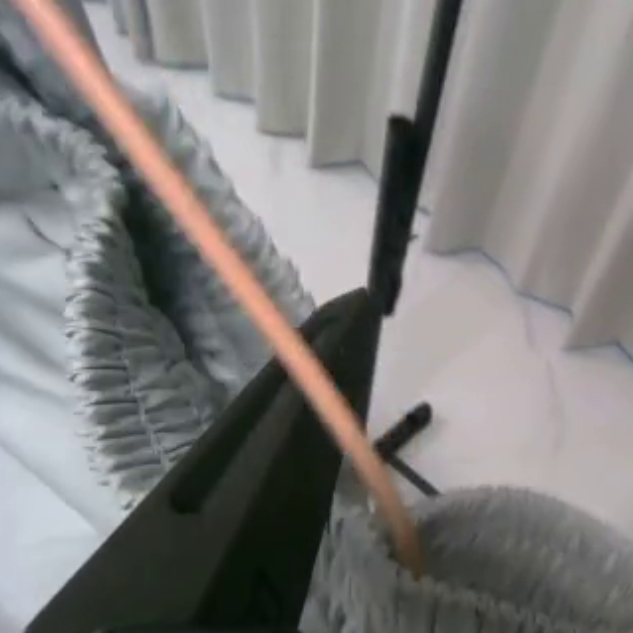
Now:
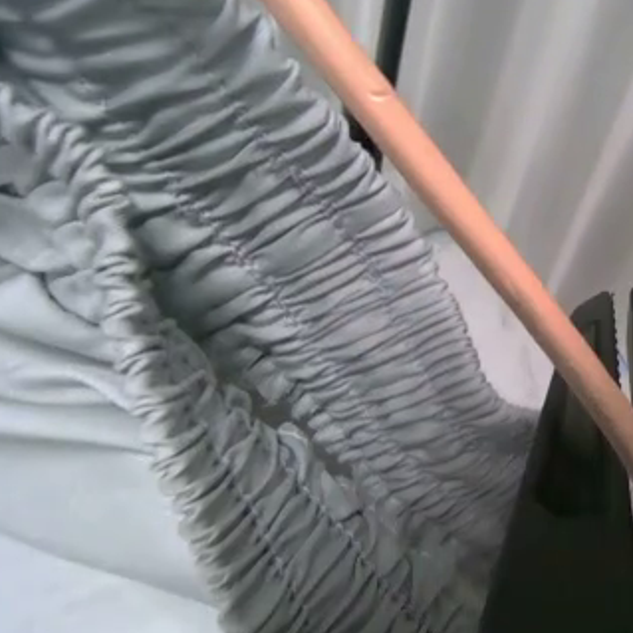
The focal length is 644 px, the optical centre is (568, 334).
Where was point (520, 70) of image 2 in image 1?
[553, 92]
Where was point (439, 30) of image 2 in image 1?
[476, 53]
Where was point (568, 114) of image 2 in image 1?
[598, 135]
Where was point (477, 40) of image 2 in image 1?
[512, 63]
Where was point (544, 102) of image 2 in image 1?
[575, 123]
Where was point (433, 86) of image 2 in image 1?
[468, 106]
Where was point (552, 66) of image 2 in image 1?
[584, 89]
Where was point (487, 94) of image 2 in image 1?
[519, 114]
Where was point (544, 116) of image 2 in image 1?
[575, 137]
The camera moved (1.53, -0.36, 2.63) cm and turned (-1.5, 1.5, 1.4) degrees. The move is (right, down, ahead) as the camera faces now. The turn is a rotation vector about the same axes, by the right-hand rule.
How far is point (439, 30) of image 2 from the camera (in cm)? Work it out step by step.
Match in image 1: (476, 53)
Lens distortion: small
Corrected for the turn = (476, 53) rotated by (1.5, -1.5, -1.4) degrees = (450, 34)
Shift in x = 450 - 439 = 11 px
Pixels from centre = 450 - 568 = -118 px
Depth = (focal length * move right - pixels from centre * move ahead) / shift = (644 * 1.53 - (-118) * 2.63) / 11 = (985.32 - (-310.34)) / 11 = 1295.66 / 11 = 117.8 cm
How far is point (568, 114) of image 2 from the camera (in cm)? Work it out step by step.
Match in image 1: (598, 135)
Lens distortion: small
Corrected for the turn = (598, 135) rotated by (1.5, -1.5, -1.4) degrees = (576, 116)
Shift in x = 576 - 568 = 8 px, too small to triangulate
Estimated depth: about 119.7 cm
